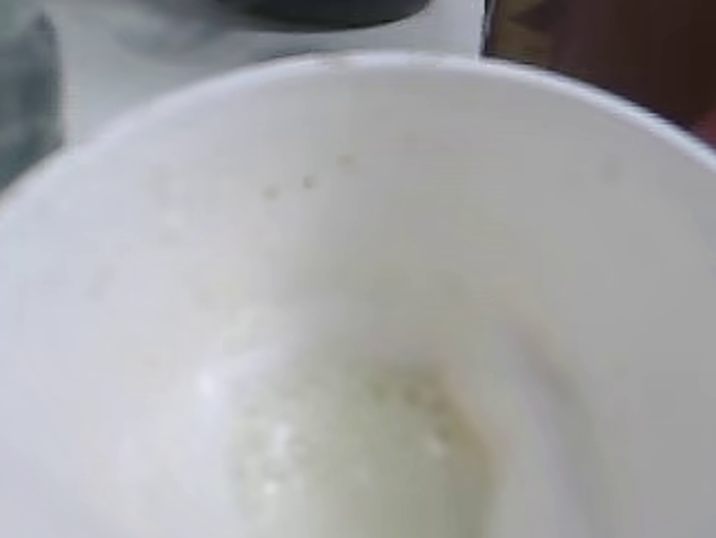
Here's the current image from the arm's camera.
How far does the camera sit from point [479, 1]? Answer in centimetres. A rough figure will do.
35 cm
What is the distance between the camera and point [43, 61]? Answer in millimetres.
298 mm
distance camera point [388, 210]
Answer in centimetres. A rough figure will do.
12 cm
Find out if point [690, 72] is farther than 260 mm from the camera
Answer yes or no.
no
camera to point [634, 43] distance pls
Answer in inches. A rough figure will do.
6 in
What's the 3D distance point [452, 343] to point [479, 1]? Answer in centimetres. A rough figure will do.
25 cm
